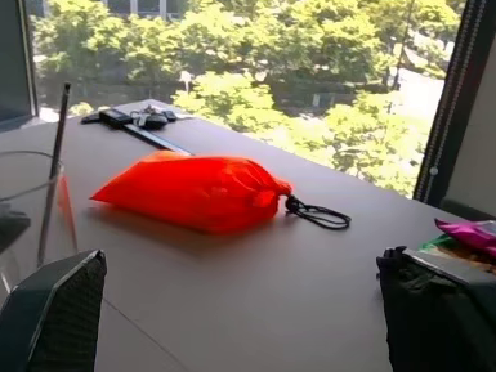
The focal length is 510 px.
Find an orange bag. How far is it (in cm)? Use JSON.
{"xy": [208, 195], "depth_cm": 51.2}
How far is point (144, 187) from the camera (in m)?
0.530
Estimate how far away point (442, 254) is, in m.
0.466
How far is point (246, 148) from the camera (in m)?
0.737
